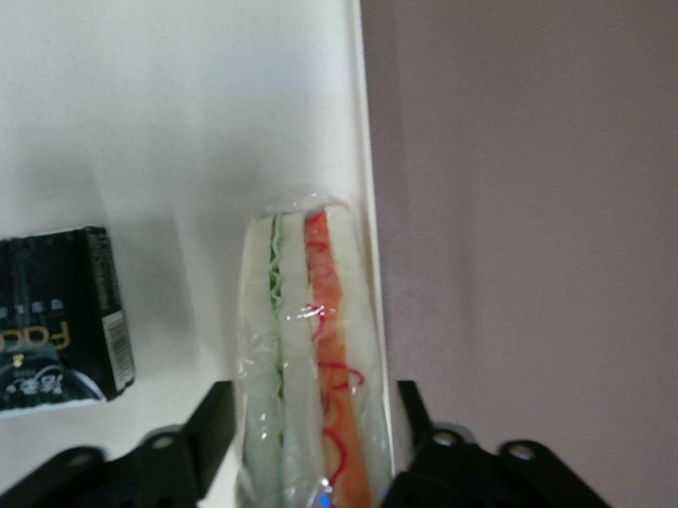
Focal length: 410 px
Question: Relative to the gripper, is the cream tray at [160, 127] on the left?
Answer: Yes.

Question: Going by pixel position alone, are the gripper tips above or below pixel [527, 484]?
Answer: Above.

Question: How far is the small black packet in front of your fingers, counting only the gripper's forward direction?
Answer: About 8 millimetres.

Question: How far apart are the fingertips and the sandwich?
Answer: About 18 millimetres.

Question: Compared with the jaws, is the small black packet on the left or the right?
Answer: Left.

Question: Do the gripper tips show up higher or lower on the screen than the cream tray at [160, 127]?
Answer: Lower.

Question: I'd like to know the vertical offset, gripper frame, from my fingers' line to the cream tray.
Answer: Up 107 millimetres.

